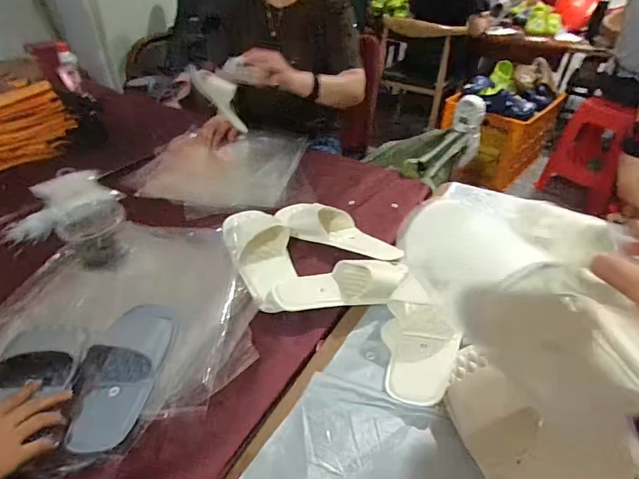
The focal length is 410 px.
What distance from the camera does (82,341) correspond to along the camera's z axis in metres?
0.607

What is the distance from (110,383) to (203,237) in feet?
1.101

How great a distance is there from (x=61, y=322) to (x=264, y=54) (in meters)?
0.739

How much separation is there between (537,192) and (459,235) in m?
2.213

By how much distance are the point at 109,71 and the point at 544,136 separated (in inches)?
97.65

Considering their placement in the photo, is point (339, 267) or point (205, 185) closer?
point (339, 267)

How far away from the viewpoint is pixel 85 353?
23.30 inches

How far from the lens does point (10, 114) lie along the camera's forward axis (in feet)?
3.340

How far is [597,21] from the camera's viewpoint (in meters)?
2.218

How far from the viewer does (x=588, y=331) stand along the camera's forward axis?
15.37 inches

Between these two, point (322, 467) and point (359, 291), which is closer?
point (322, 467)

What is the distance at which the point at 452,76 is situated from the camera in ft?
7.579

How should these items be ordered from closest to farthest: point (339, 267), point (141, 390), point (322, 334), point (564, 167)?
1. point (141, 390)
2. point (322, 334)
3. point (339, 267)
4. point (564, 167)

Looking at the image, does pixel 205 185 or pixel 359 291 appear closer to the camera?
pixel 359 291

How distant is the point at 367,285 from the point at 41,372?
47.9cm

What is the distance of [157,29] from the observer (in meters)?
2.334

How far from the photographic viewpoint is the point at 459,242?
43.2 centimetres

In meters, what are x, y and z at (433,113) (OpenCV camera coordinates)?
(0.653, -0.722, 2.381)

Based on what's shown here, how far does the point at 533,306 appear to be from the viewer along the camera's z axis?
40.9cm

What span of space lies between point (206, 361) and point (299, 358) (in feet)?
0.447

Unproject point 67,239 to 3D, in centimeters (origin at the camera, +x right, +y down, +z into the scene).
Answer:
(-46.6, 0.1, 76.7)

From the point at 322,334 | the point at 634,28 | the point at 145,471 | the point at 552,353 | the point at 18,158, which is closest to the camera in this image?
the point at 552,353

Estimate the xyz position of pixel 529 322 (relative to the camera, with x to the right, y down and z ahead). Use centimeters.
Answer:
(20.7, 8.2, 41.0)
